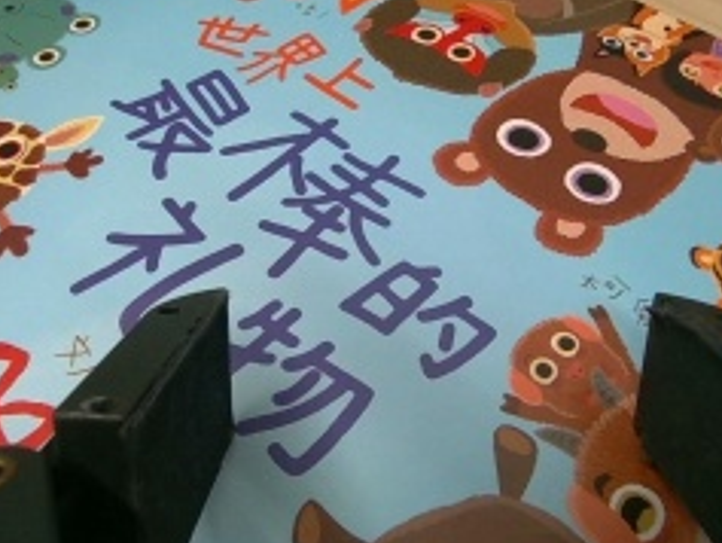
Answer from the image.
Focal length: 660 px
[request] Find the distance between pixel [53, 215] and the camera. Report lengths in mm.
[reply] Roughly 131 millimetres.
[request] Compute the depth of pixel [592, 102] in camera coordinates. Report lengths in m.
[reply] Roughly 0.150 metres.
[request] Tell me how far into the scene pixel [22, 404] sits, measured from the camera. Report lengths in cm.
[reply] Roughly 10.7 centimetres.
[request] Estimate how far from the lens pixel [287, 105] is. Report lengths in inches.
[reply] Roughly 5.9 inches.
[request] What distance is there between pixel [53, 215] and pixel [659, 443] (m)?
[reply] Roughly 0.116 metres.
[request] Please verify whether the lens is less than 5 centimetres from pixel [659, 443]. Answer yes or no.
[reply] No.
